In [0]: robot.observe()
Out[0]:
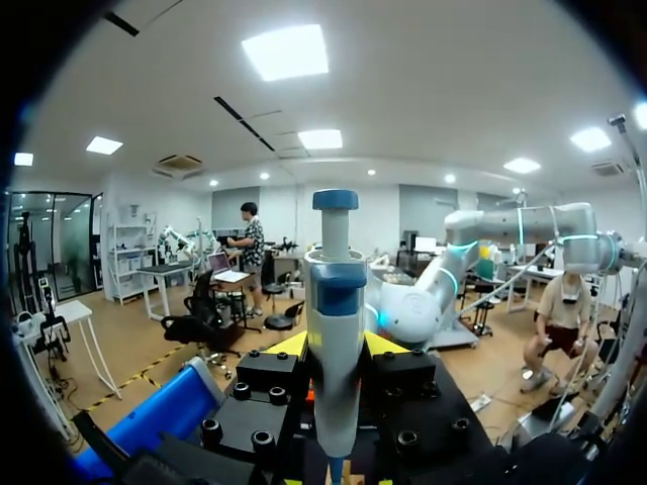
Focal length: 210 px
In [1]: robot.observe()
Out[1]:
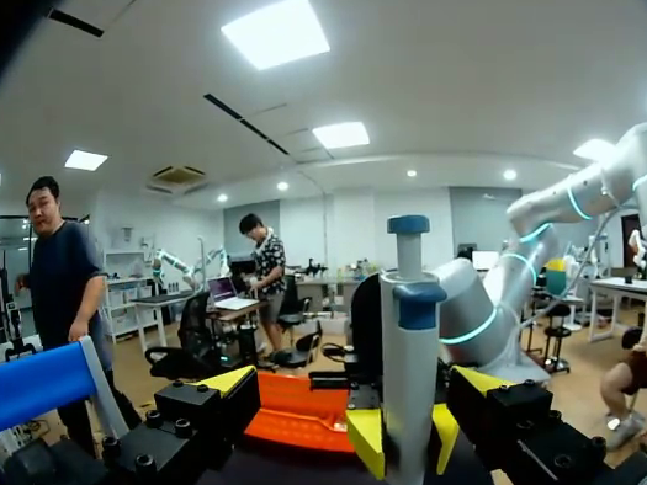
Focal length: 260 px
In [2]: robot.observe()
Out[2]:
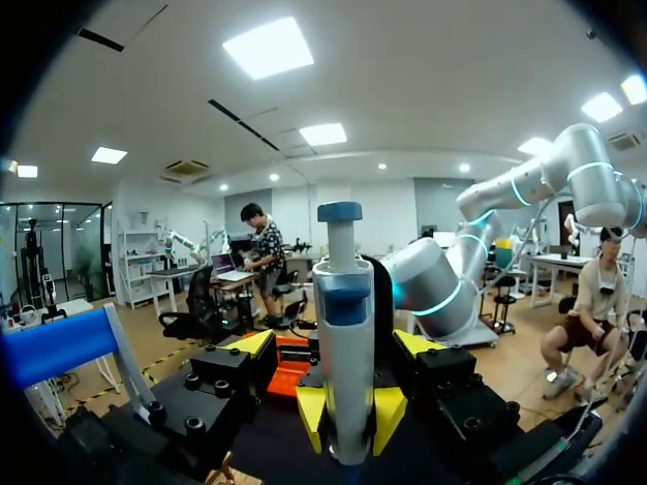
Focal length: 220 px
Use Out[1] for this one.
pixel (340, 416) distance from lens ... 0.49 m
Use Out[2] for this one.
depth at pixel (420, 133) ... 2.80 m
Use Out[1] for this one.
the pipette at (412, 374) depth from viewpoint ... 0.09 m
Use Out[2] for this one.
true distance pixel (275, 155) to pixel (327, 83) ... 2.09 m
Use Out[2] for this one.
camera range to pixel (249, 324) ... 2.60 m
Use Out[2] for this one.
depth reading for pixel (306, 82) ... 1.72 m
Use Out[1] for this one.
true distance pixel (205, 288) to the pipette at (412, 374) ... 3.00 m
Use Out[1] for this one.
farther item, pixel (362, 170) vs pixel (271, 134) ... pixel (362, 170)
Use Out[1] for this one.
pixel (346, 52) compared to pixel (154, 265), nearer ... pixel (346, 52)
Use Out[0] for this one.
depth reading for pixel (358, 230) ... 5.27 m
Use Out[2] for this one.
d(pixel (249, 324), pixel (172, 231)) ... 1.56 m
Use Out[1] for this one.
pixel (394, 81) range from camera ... 1.94 m
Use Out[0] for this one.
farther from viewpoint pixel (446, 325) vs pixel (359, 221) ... pixel (359, 221)
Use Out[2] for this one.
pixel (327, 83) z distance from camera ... 1.78 m
